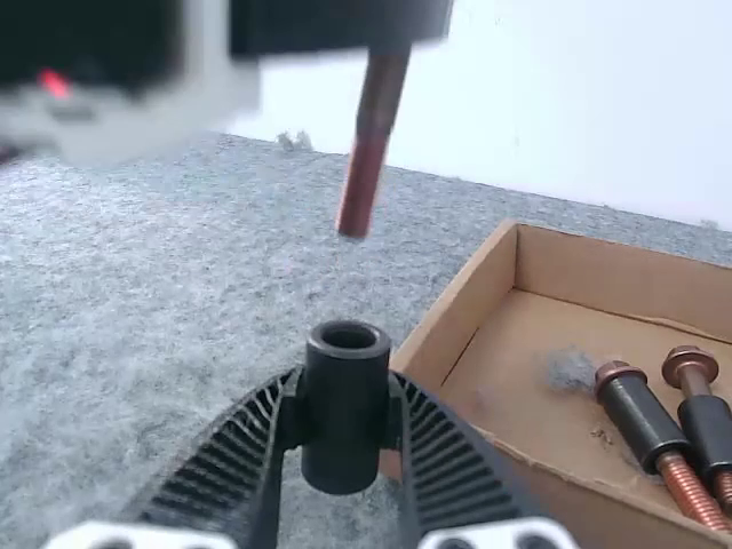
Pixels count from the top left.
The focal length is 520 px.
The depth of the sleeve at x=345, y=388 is 107 mm.
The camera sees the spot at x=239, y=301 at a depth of 276 mm.
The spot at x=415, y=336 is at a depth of 181 mm.
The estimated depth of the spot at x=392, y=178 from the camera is 426 mm.
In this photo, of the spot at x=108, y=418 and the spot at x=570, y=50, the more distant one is the spot at x=570, y=50.
